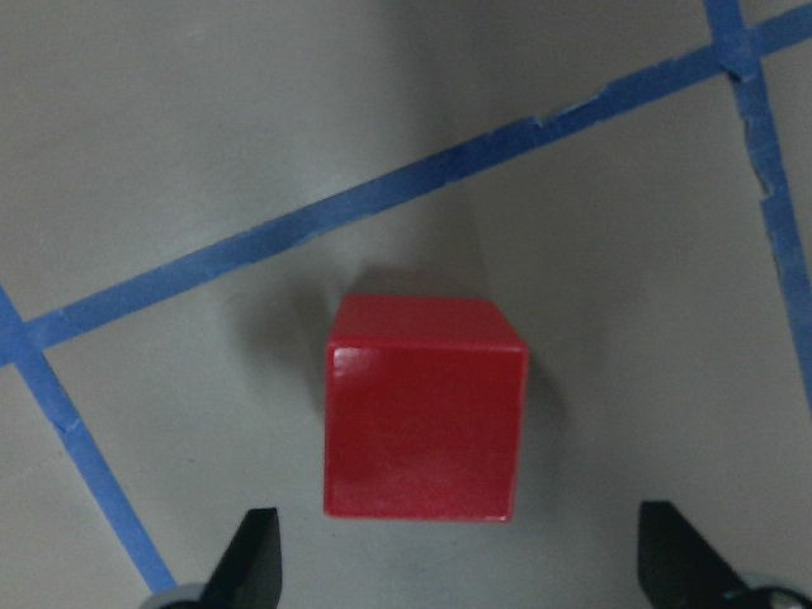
The red block near (x=424, y=424) — how wide is it in reality, in centimetres? No need to be exact. Reply in plain English. -> The width of the red block near (x=424, y=424) is 5 cm.
the depth at the red block near (x=424, y=424), in centimetres? No need to be exact. Reply in plain English. -> In camera coordinates, the red block near (x=424, y=424) has a depth of 15 cm.
